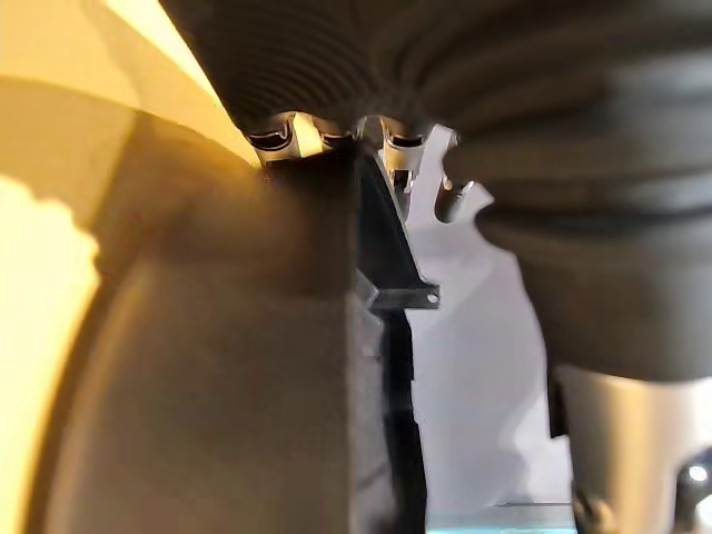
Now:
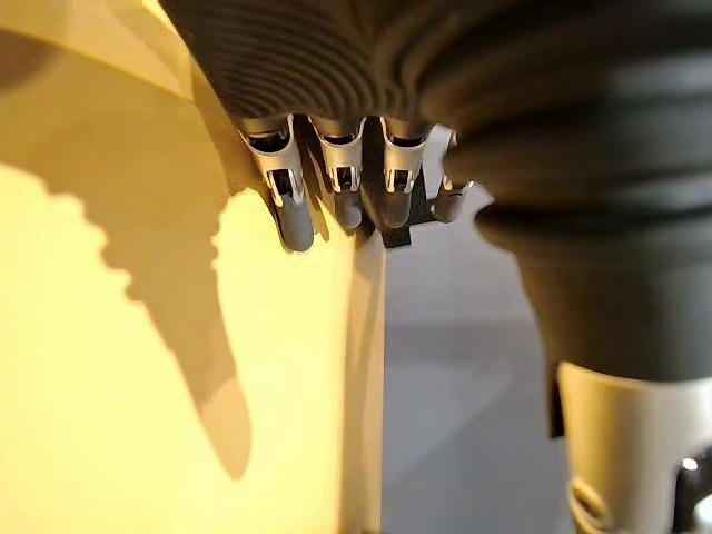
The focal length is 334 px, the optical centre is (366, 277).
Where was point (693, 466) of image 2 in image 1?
on the gripper
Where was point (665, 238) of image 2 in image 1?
on the gripper
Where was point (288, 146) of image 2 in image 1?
on the gripper
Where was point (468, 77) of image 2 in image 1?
on the gripper
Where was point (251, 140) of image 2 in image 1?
on the gripper
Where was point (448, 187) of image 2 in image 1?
on the gripper
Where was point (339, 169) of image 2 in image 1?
on the gripper
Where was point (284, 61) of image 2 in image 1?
on the gripper
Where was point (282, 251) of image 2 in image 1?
hidden
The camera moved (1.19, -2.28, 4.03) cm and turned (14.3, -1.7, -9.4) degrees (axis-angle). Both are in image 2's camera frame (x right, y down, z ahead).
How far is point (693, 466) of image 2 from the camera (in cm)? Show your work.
Same point in image 1: it moves with the camera, so can't triangulate
Depth ≈ 4.5 cm
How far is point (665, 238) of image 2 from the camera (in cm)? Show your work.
Same point in image 1: it moves with the camera, so can't triangulate
Depth ≈ 4.1 cm
